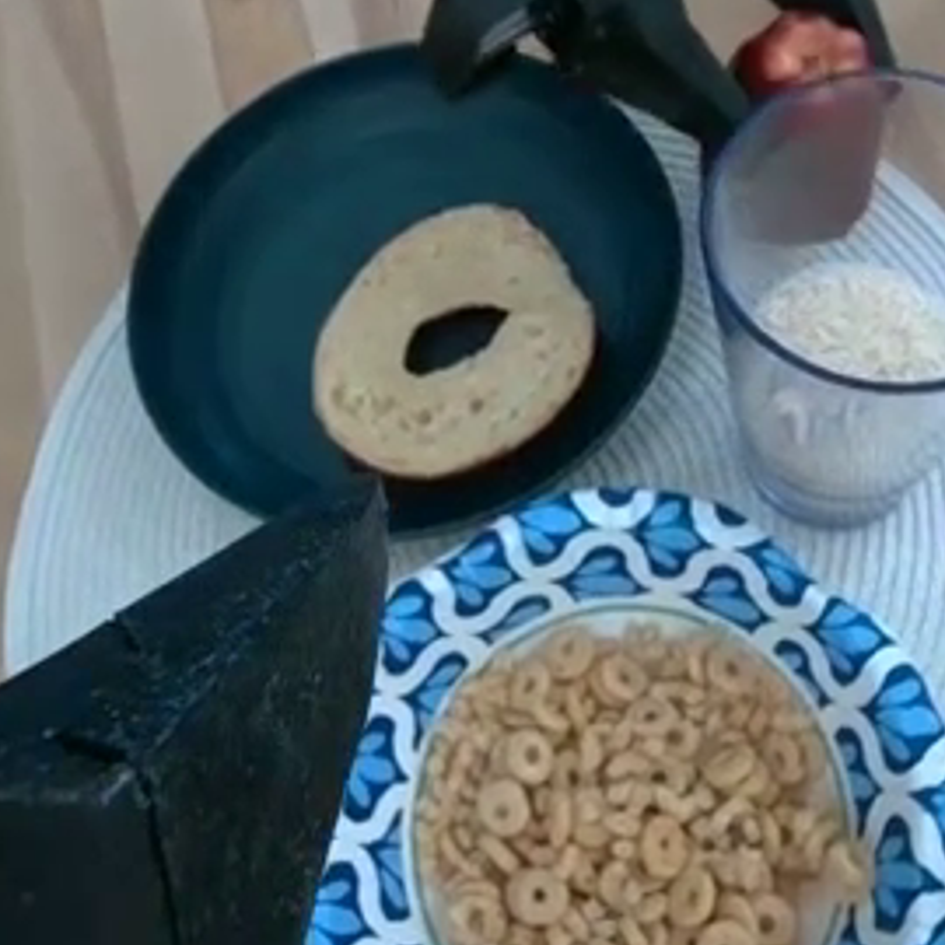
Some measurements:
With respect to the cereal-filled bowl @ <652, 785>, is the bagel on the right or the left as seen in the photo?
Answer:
left
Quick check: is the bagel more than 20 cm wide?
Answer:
no
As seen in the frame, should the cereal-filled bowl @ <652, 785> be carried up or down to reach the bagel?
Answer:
up
